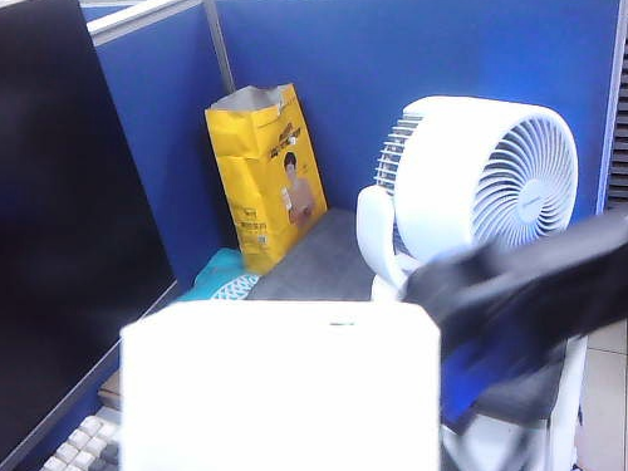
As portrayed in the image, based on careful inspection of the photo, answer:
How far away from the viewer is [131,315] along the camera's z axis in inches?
26.13

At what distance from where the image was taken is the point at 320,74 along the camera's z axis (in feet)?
2.902

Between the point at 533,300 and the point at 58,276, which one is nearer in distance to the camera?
the point at 533,300

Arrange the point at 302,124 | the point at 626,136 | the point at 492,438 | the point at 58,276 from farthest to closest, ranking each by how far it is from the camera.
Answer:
the point at 626,136, the point at 302,124, the point at 492,438, the point at 58,276

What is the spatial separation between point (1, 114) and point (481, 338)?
0.424 meters

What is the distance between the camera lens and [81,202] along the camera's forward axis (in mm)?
575

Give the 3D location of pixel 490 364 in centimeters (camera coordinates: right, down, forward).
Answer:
(8.6, 6.3, 27.6)

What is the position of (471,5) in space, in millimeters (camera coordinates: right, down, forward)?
(205, -300, 725)

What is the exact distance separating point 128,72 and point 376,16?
348 millimetres

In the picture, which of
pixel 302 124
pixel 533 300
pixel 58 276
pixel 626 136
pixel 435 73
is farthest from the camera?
pixel 626 136

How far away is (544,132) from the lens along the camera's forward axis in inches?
22.37

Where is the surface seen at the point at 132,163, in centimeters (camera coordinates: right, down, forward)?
(-19.8, -7.9, 63.6)

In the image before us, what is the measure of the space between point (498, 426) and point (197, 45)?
0.704m

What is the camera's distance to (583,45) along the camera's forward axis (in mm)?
690

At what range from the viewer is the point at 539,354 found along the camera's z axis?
27.5 cm

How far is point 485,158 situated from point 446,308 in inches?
10.96

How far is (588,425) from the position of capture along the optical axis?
150.6 centimetres

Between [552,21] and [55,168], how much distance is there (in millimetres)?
592

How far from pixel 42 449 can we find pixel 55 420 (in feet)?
0.455

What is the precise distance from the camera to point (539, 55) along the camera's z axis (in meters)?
0.722

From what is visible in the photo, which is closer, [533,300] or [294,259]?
[533,300]

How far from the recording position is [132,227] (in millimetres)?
645

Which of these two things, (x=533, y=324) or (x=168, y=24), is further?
(x=168, y=24)
